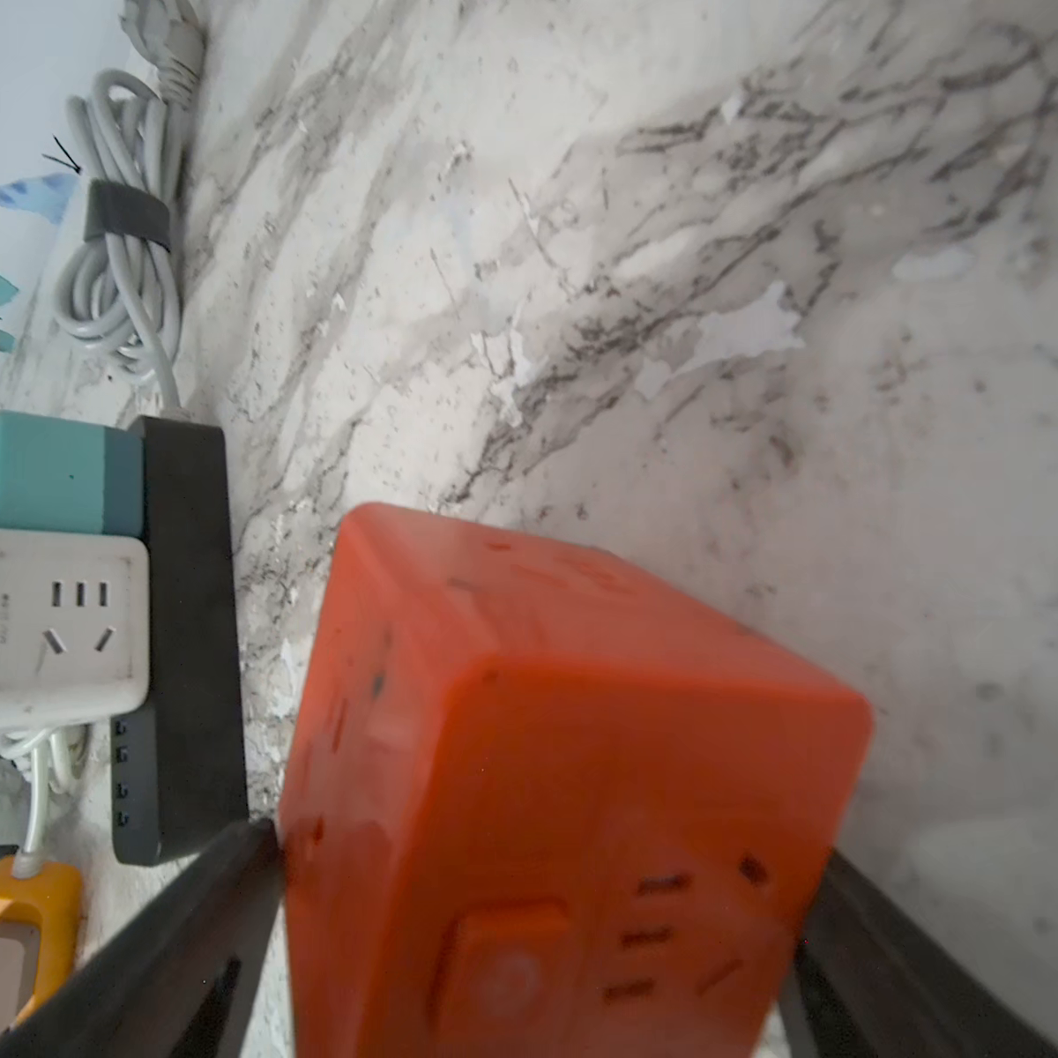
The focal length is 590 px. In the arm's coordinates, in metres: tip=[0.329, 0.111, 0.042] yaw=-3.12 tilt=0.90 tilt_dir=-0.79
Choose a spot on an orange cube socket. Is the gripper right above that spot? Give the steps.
Orange cube socket: at (548, 761)
Spot straight below the gripper: (504, 863)
Gap right in the image ≈ 0.027 m
Gap up in the image ≈ 0.022 m
Image right, in the arm's axes = (cos(yaw), sin(yaw)) = (cos(-3.12), sin(-3.12)) = (-1.000, -0.022)
Image up, in the arm's axes = (-sin(yaw), cos(yaw)) = (0.022, -1.000)
Move = gap right * image right + gap up * image up = 0.027 * (-1.000, -0.022) + 0.022 * (0.022, -1.000) = (-0.027, -0.023) m
New position = tip + move = (0.329, 0.111) + (-0.027, -0.023) = (0.302, 0.088) m
Length of the move = sqrt((-0.027)^2 + (-0.023)^2) = 0.035 m
Lined up (within 0.02 m)? 0.035 >= 0.02, so no
